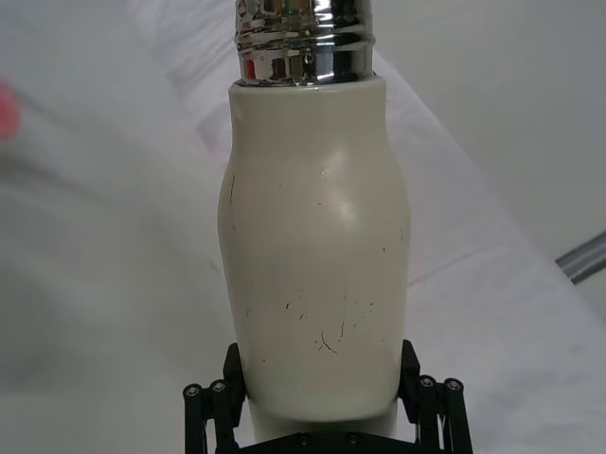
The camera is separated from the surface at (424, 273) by 544 mm.
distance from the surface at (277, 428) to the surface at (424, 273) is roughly 437 mm
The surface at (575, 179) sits 674 mm from the camera.
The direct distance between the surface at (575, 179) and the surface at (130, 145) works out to 733 mm.
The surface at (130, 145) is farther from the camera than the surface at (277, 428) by 243 mm.
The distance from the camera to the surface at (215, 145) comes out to 608 mm.
